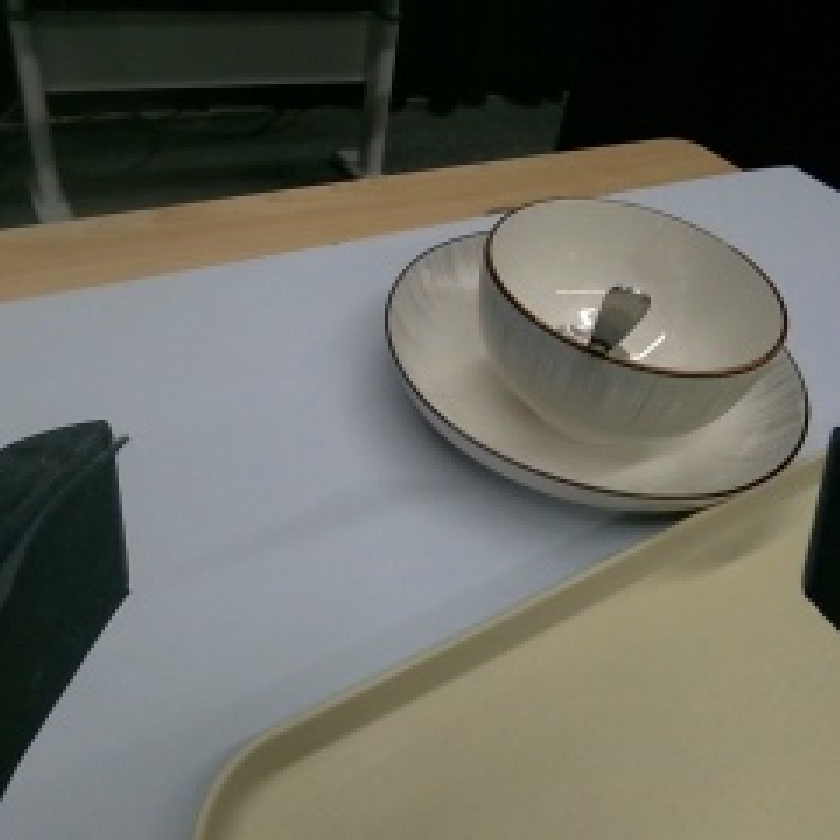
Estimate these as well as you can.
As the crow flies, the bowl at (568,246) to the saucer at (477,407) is 3.1 inches.
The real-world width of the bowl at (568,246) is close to 4.5 inches.
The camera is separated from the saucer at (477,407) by 12.8 inches.
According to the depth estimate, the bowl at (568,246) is 12.7 inches from the camera.
